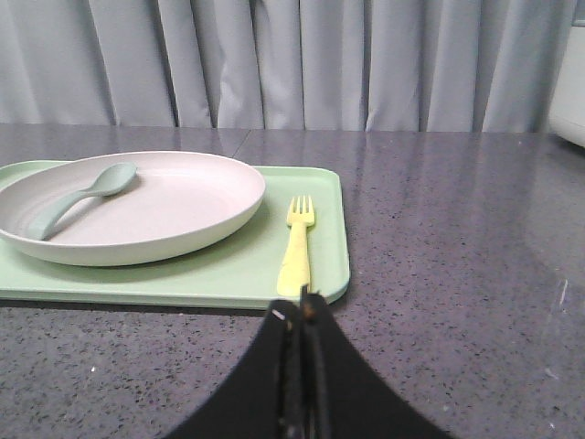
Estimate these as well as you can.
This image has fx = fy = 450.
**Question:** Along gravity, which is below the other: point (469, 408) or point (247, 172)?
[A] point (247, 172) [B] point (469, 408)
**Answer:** B

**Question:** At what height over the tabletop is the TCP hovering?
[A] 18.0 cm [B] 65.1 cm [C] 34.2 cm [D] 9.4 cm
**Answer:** D

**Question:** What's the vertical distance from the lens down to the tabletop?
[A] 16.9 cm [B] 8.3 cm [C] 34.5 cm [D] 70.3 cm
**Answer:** A

